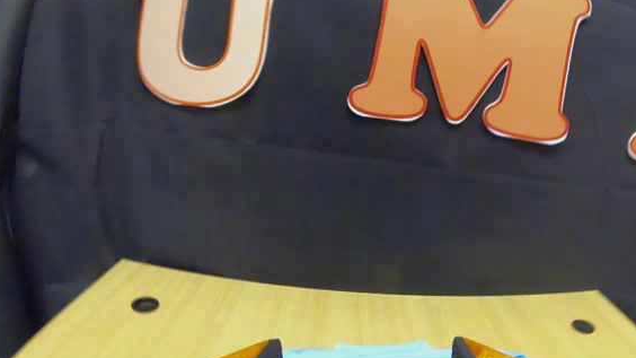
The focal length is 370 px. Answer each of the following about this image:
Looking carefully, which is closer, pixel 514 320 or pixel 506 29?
pixel 506 29

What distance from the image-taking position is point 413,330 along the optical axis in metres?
0.548

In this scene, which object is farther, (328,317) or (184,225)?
(184,225)

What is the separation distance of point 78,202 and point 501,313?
0.899 m

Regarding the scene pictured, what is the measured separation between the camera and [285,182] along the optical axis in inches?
23.60

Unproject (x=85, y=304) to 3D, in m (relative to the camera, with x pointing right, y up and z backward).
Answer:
(-0.451, -0.256, -0.543)

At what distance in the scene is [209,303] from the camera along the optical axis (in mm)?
605

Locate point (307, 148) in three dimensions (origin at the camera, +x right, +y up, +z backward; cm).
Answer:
(-1.8, 5.5, -57.1)

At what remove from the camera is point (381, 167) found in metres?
0.564

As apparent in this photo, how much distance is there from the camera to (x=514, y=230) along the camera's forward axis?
1.879 ft

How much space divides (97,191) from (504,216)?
31.64 inches

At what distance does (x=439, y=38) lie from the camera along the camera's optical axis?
0.475m

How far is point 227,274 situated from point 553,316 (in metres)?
0.660

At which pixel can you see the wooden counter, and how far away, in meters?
[187,330], 0.524 meters

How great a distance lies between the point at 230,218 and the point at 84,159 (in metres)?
0.359

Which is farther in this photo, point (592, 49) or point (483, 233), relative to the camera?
point (483, 233)

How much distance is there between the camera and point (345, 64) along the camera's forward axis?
516 mm

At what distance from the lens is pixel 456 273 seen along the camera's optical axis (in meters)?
0.629
